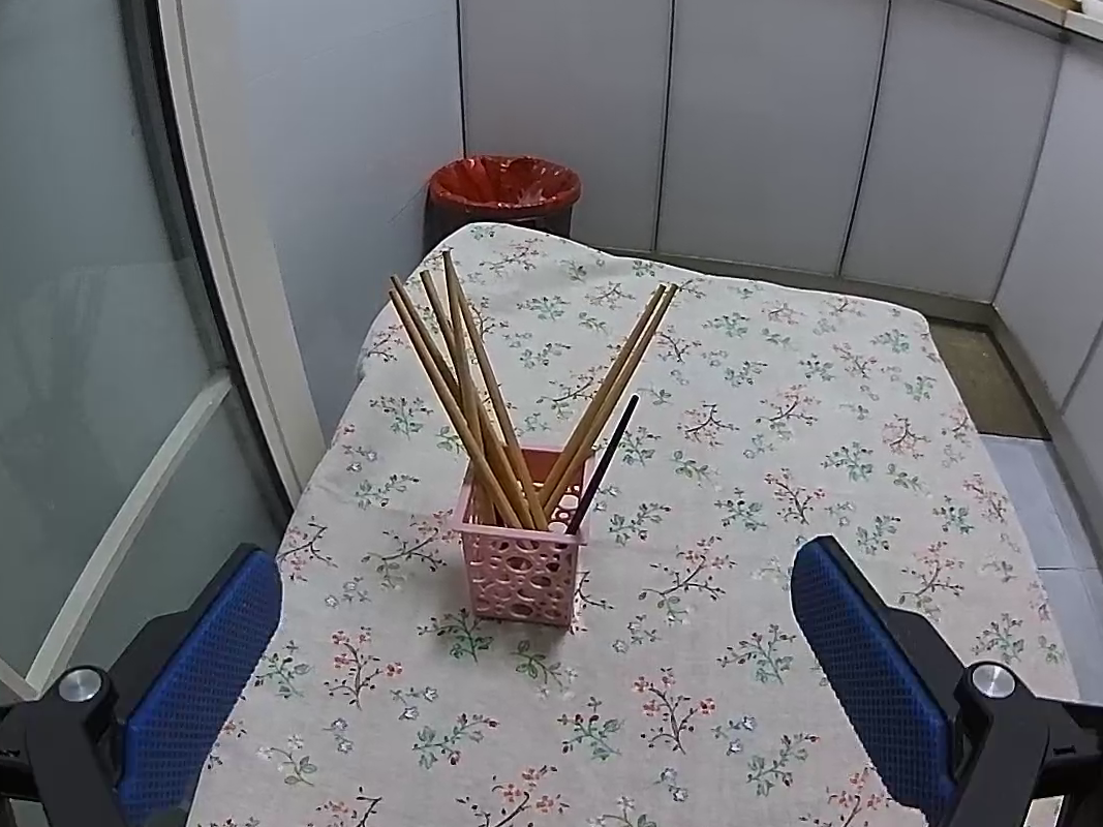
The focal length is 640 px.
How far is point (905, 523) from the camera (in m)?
0.45
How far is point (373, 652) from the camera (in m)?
0.38
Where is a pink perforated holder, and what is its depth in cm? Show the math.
Location: (523, 574)
Endpoints: (462, 547), (579, 547)
Size in the image = 579 − 462 = 117 px
Physical size ≈ 6.8 cm
Distance = focal length × physical size ÷ size in the image = 640 × 6.8 ÷ 117 = 37.2 cm
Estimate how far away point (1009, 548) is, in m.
0.41
